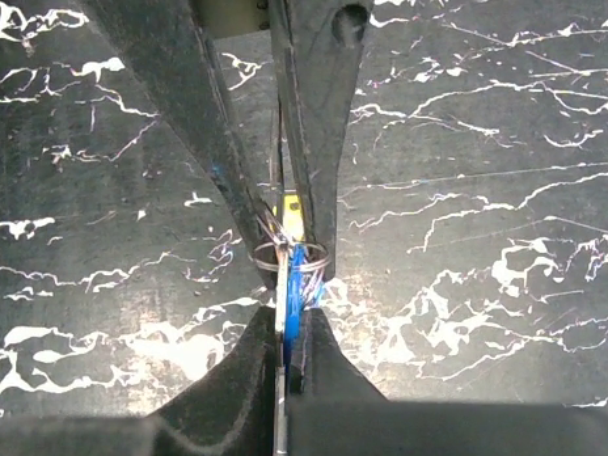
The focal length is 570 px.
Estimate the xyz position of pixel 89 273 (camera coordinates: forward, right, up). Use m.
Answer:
(0.342, -0.128, -0.027)

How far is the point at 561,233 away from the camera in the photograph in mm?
355

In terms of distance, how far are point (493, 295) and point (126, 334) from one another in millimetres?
224

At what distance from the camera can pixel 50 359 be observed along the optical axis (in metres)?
0.33

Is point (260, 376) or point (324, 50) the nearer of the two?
point (260, 376)

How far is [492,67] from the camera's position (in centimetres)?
37.0

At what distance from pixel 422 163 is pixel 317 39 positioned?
0.824 feet

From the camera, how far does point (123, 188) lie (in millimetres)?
350

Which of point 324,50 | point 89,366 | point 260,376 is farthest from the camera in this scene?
point 89,366

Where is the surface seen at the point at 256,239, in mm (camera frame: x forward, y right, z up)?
(154, -13, -3)

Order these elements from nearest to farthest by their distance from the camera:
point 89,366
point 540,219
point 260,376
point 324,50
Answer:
point 260,376 < point 324,50 < point 89,366 < point 540,219

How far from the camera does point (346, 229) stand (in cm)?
35.1

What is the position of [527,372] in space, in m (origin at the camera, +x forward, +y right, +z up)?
(0.341, 0.137, -0.089)

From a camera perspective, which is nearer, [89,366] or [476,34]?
[89,366]

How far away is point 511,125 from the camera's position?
365 mm

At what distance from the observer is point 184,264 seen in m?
0.34

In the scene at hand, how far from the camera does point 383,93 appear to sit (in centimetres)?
36.5

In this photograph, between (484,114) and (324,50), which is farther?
(484,114)

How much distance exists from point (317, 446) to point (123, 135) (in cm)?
34.9

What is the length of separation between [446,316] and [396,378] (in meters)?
0.05

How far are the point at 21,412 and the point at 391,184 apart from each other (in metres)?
0.26

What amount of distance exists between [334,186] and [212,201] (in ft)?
0.70

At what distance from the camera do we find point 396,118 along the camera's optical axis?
1.190ft
